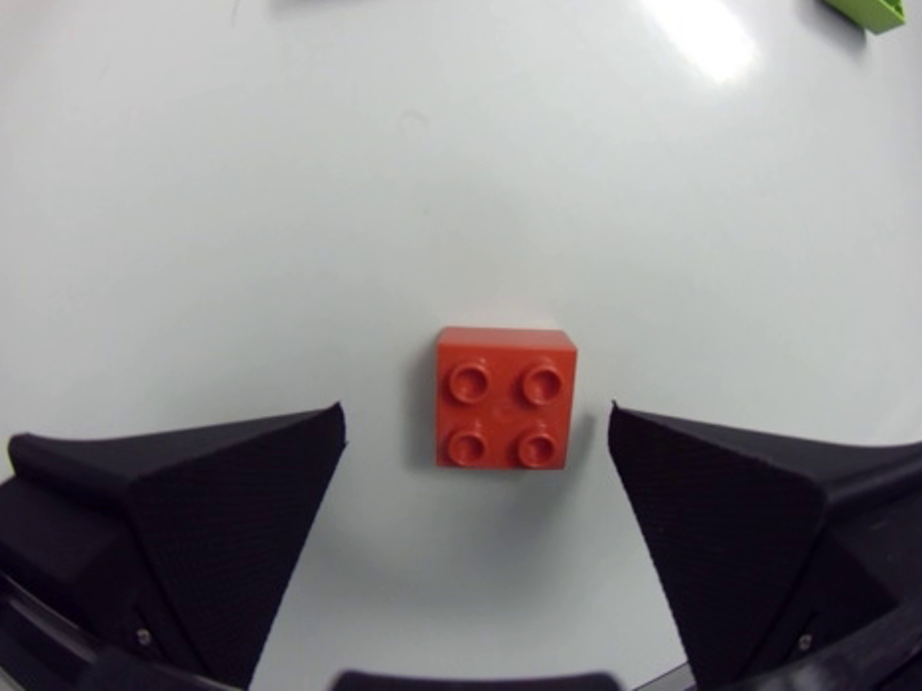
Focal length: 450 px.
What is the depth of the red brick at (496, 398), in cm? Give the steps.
Physical size ≈ 3.1 cm
Opposite edges: (437, 396), (571, 401)
Size in pixels = √((571 − 437)² + (401 − 396)²) = 134 px
Distance = focal length × physical size ÷ size in pixels = 450 × 3.1 ÷ 134 = 10.4 cm
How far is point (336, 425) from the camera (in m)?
0.105
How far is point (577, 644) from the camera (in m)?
0.137
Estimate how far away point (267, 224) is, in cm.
11.5
